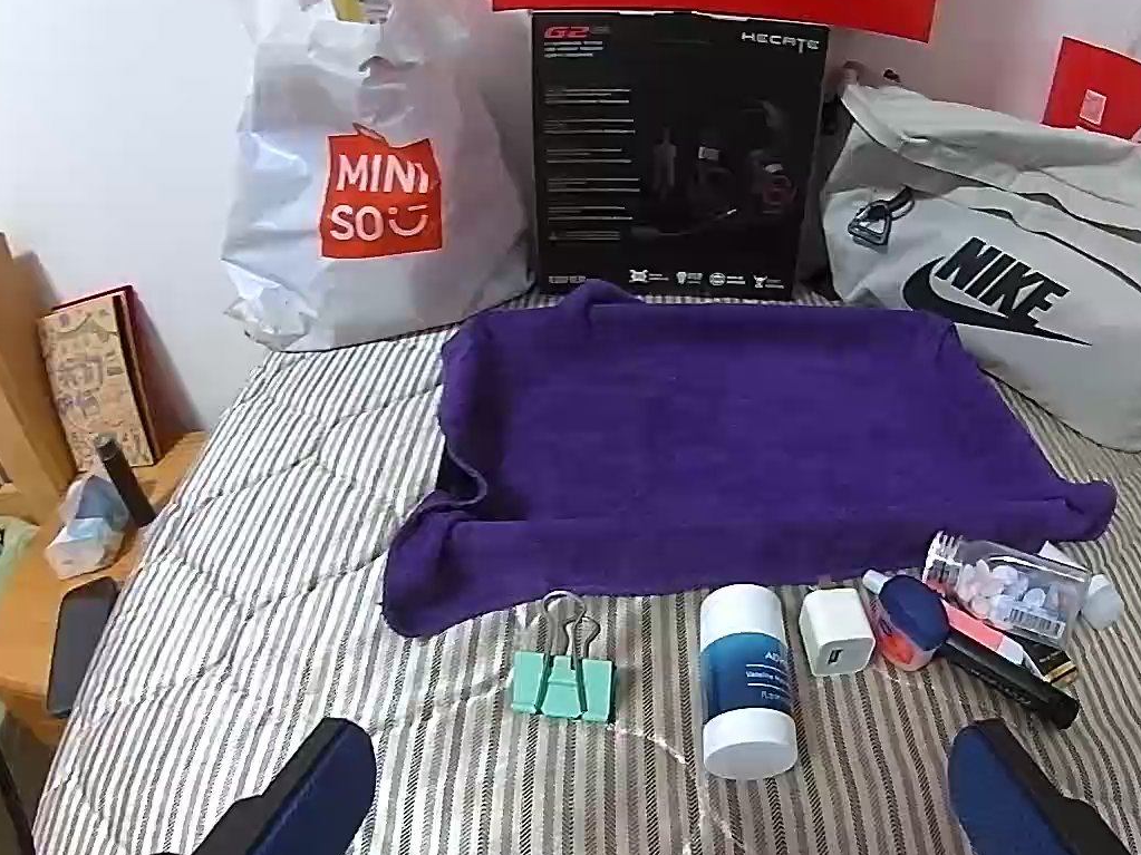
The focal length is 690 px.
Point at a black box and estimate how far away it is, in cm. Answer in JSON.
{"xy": [680, 157], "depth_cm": 45.0}
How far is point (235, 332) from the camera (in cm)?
62.2
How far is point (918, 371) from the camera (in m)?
0.451
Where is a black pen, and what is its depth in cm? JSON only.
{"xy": [1009, 687], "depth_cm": 27.6}
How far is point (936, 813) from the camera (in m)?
0.245
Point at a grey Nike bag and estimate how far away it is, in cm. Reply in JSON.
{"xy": [1065, 280], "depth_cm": 38.9}
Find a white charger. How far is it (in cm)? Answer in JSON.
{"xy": [837, 631], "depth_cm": 28.1}
